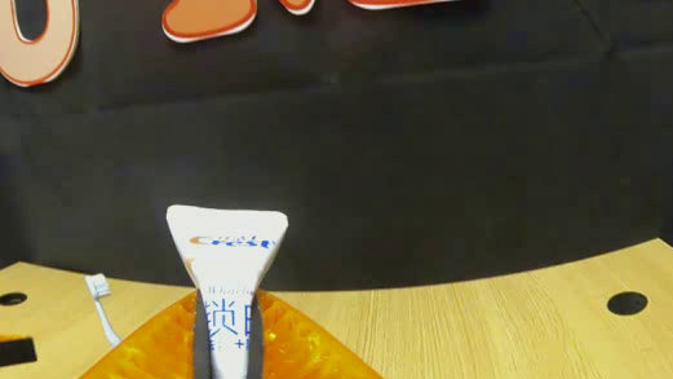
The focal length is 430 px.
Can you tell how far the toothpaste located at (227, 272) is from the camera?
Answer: 13.9 centimeters
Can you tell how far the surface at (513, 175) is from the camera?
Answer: 42.3 centimeters
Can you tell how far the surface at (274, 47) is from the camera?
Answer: 40.8 centimeters
